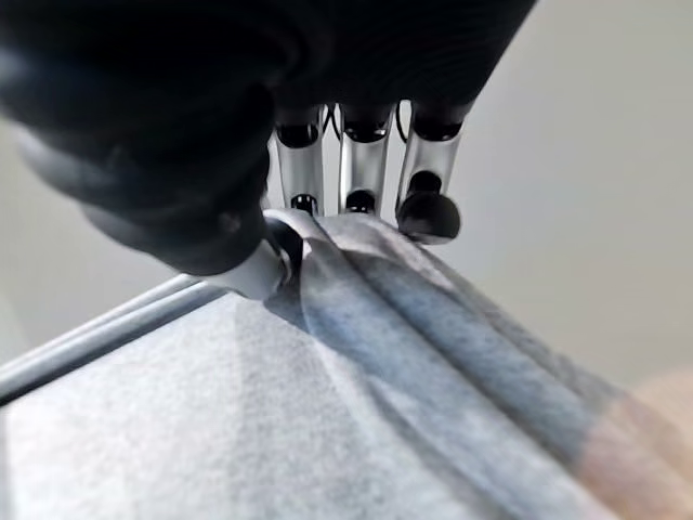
How far away from the viewer does the spot at pixel (262, 315) sit? (in cm)
12.1
How far does the camera sit from the spot at pixel (182, 284)? (in cm)
12.8
Say how far the spot at pixel (157, 250) is from the spot at pixel (335, 40). (in cm)
5.4
is the spot at pixel (184, 339) behind the spot at pixel (335, 40) depth-wise
Answer yes or no.
yes
I want to know how far the spot at pixel (184, 339) is from the spot at pixel (262, 315). (in cm)
2.8
Estimate how far the spot at pixel (182, 284) lies from the spot at pixel (323, 410) in the physical scene. (in cm)
7.2
